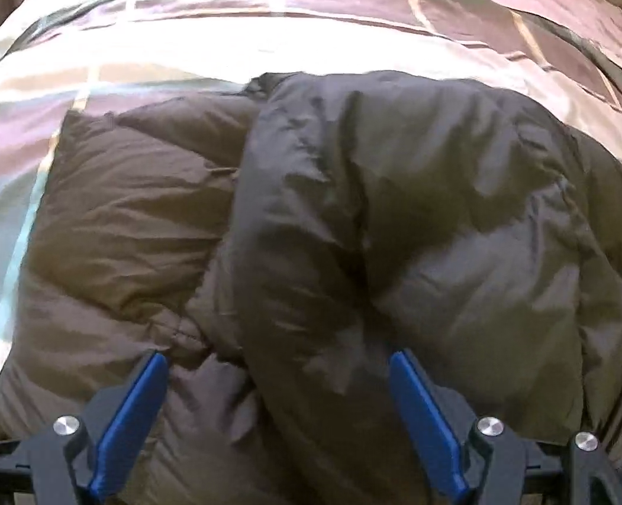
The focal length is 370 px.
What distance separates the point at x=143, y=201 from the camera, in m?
approximately 0.188 meters

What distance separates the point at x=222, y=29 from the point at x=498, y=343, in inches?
approximately 16.5 inches

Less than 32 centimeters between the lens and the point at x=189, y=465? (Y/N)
Y

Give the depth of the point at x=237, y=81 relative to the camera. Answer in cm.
approximately 32.0 centimeters

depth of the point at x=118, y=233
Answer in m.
approximately 0.182 meters

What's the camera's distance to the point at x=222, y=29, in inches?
approximately 14.2 inches

